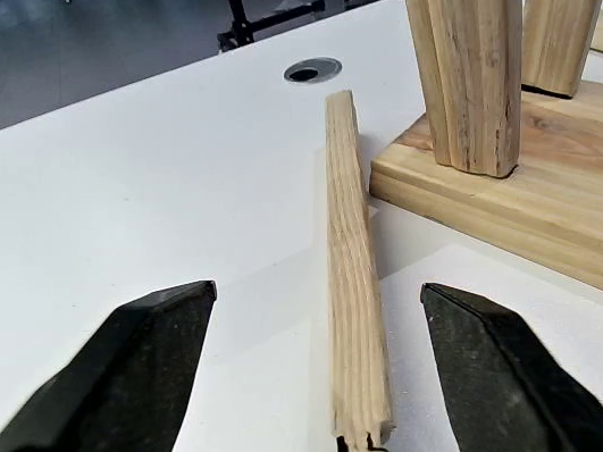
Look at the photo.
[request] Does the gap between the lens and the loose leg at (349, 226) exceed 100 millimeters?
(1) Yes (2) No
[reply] 1
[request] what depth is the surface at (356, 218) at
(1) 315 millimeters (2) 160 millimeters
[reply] 2
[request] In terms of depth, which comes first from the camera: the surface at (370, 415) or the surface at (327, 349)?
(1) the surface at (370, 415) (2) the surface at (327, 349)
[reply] 1
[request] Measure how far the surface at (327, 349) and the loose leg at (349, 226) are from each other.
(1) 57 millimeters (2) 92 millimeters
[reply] 1
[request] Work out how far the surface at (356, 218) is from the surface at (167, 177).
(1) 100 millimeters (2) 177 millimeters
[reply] 2
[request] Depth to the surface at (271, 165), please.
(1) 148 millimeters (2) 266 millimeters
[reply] 2
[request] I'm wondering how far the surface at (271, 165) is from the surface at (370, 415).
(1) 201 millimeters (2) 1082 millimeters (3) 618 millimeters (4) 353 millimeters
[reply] 1
